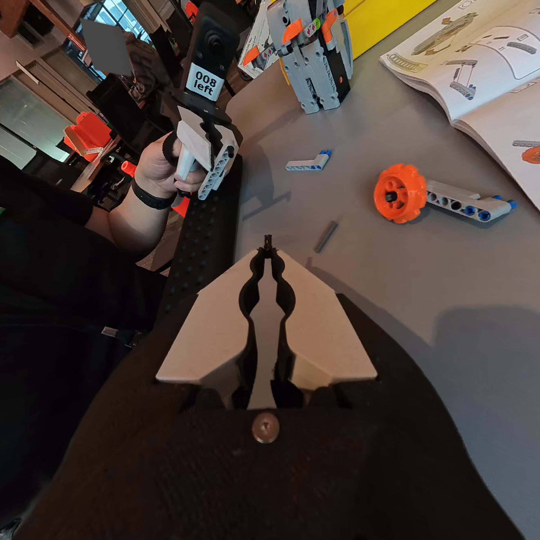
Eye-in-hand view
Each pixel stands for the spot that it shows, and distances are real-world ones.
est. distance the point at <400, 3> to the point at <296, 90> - 15.4 cm
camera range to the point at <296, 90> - 30.0 cm
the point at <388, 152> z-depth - 20.9 cm
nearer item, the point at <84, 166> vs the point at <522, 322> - the point at <522, 322>
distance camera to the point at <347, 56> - 27.5 cm
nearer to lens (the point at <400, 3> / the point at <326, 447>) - the point at <326, 447>
